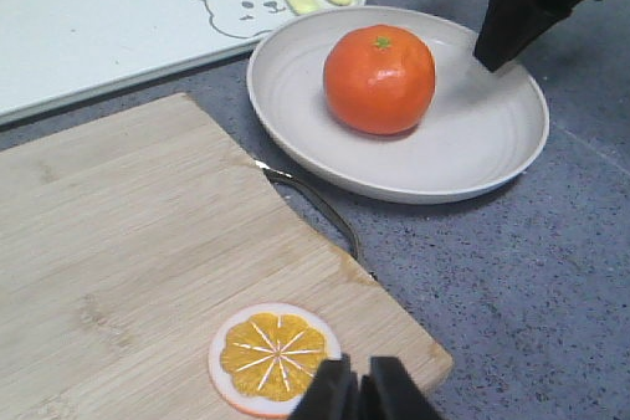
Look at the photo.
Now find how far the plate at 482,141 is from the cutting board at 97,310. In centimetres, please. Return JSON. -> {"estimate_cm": 26.8}
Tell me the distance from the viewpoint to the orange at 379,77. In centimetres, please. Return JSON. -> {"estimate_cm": 36.6}
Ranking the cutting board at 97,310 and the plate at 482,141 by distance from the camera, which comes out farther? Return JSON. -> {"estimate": "plate"}
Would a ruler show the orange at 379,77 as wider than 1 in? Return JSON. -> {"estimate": true}
